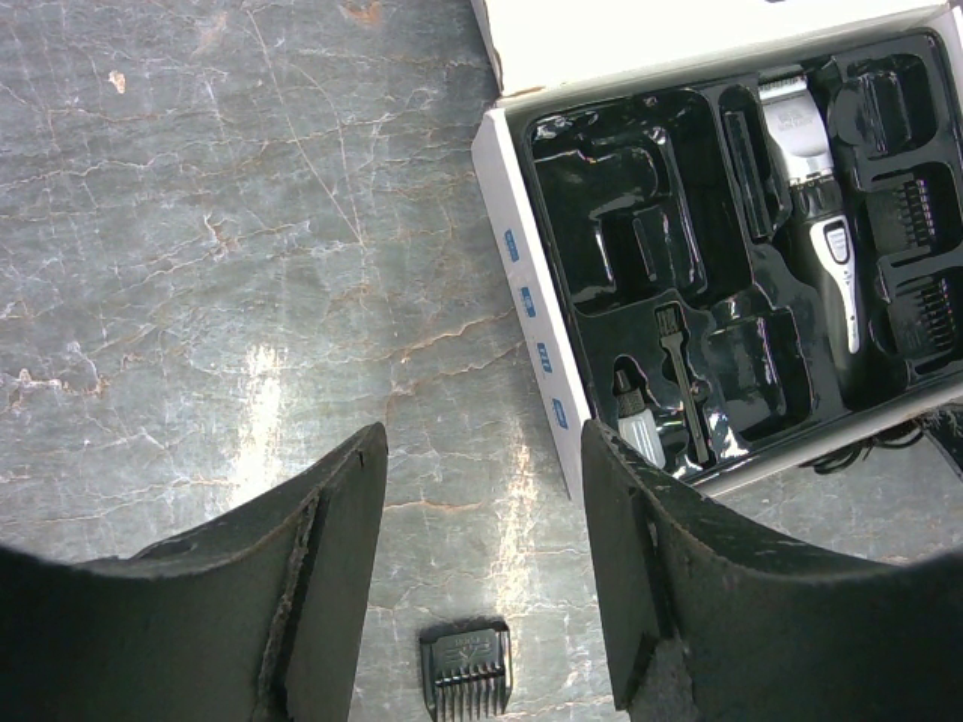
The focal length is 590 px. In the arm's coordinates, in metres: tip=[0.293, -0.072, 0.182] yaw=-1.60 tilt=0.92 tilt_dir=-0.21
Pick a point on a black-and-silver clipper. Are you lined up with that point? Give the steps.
Black-and-silver clipper: pixel (813, 196)
Going straight down, the gripper lands at: (417, 404)
Error right in the picture: about 0.205 m
Error up in the picture: about 0.109 m
Picture right, in the arm's axes = (cos(yaw), sin(yaw)) = (cos(-1.60), sin(-1.60)) = (-0.029, -1.000)
Picture up, in the arm's axes = (-sin(yaw), cos(yaw)) = (1.000, -0.029)
Move = error right * picture right + error up * picture up = 0.205 * (-0.029, -1.000) + 0.109 * (1.000, -0.029) = (0.103, -0.208) m
Target = tip + move = (0.293, -0.072) + (0.103, -0.208) = (0.396, -0.280) m
Distance to move = sqrt(0.103^2 + (-0.208)^2) = 0.232 m
Lined up (within 0.02 m)? 0.232 >= 0.02, so no
